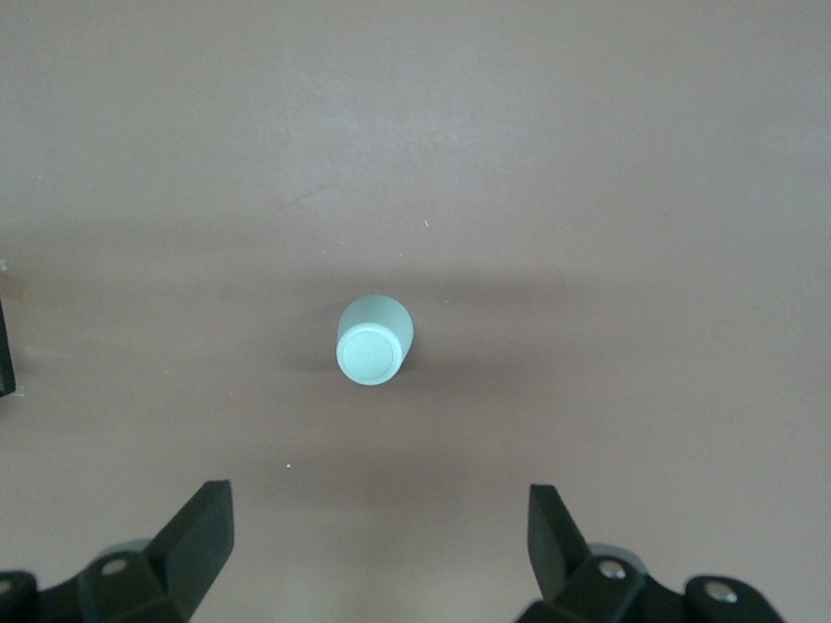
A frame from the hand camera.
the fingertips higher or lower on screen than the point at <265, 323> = lower
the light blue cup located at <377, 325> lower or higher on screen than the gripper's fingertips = higher
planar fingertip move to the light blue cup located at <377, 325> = left by 2.2 cm, up by 1.9 cm
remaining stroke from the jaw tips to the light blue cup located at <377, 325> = 27.2 cm
